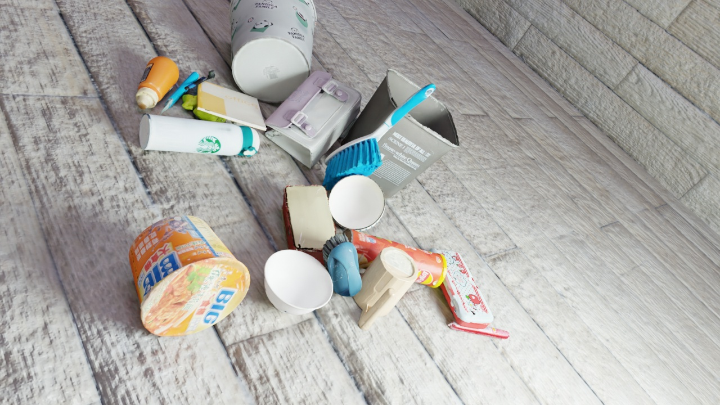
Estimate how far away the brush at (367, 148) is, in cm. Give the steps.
Opposite edges: (326, 167), (435, 88)
Real size across the view ≈ 27.5 cm
Size in pixels = sqrt((435 - 326)^2 + (167 - 88)^2) = 135 px
Focal length ≈ 520 px
Depth = focal length * real size / size in pixels = 520 * 27.5 / 135 = 105.9 cm
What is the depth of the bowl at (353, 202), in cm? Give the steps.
Opposite edges: (328, 203), (385, 203)
Real size across the view ≈ 11.7 cm
Size in pixels = 385 - 328 = 57 px
Depth = focal length * real size / size in pixels = 520 * 11.7 / 57 = 106.7 cm
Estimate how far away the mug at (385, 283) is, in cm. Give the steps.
Opposite edges: (413, 259), (358, 325)
Real size across the view ≈ 15.3 cm
Size in pixels = sqrt((413 - 358)^2 + (325 - 259)^2) = 86 px
Depth = focal length * real size / size in pixels = 520 * 15.3 / 86 = 92.5 cm
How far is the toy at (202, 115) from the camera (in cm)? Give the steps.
Opposite edges: (186, 94), (222, 122)
Real size across the view ≈ 9.8 cm
Size in pixels = sqrt((222 - 186)^2 + (122 - 94)^2) = 46 px
Depth = focal length * real size / size in pixels = 520 * 9.8 / 46 = 110.8 cm
